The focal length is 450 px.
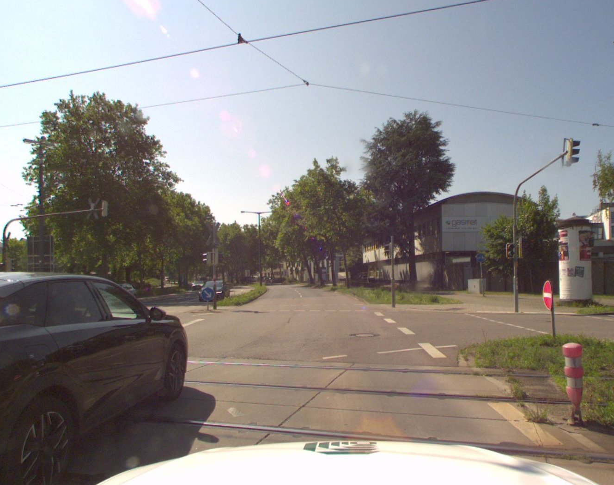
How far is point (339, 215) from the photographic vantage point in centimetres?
4163

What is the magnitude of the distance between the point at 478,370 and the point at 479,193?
41.2 meters

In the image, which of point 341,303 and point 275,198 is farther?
point 275,198

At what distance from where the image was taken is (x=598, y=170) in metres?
25.1

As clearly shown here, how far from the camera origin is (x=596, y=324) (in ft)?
41.1

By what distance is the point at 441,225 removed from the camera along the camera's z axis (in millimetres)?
44495

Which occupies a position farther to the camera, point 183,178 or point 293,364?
point 183,178

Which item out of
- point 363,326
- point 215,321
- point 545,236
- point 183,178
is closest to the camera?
point 363,326

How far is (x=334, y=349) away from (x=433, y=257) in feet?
136

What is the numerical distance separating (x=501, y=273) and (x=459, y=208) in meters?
9.51

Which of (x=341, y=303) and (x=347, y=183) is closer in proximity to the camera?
(x=341, y=303)

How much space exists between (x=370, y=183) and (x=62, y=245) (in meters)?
28.4

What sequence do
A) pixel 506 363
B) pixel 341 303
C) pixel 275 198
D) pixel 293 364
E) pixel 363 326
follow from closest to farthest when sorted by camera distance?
pixel 506 363 → pixel 293 364 → pixel 363 326 → pixel 341 303 → pixel 275 198

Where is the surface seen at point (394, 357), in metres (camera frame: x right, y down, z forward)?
(1.62, 2.10, 8.06)

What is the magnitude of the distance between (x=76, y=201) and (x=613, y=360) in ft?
130

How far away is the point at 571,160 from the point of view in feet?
46.9

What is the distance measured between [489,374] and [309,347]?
3.85 m

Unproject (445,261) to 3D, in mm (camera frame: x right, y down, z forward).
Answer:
(14430, 1994, 45605)

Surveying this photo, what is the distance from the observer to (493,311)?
1748 cm

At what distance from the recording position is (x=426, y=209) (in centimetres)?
4436

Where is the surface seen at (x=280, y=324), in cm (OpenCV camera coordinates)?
(-79, 251, 1383)

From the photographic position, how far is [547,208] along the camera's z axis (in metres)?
32.6

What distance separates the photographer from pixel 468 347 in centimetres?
866
